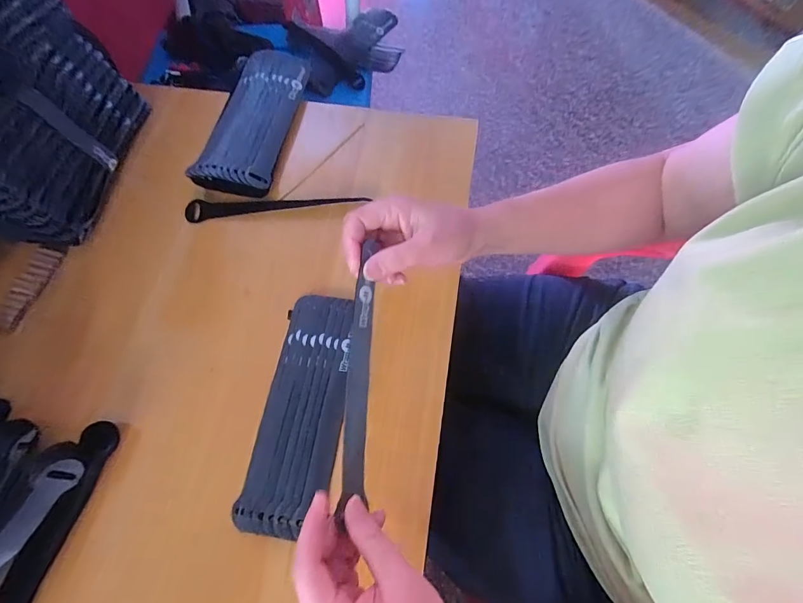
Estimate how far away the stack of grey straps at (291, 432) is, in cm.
33.2
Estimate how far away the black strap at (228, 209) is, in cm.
40.7
